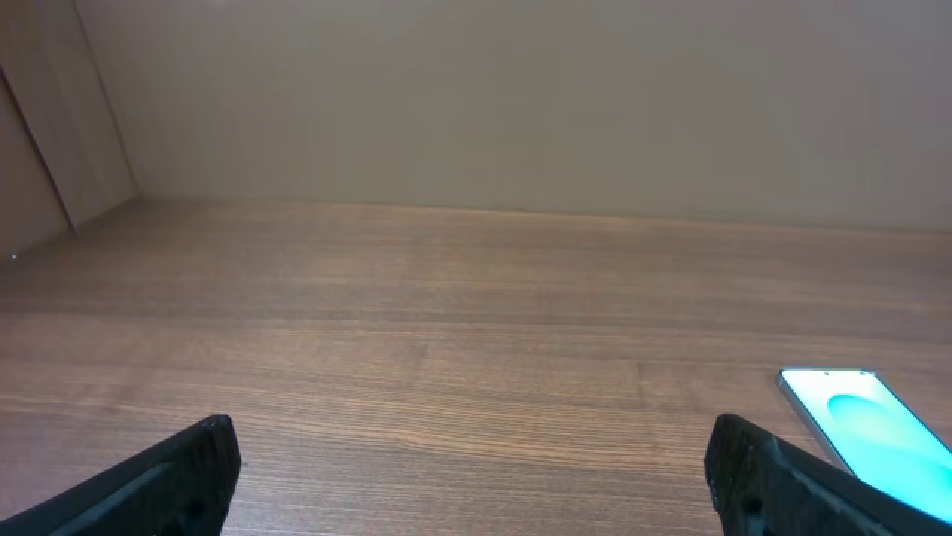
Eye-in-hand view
Should the end effector go left or right so it's aligned with the phone? -> right
how far forward along the gripper's pointing direction is the phone relative to the finger tips -> 15.4 cm
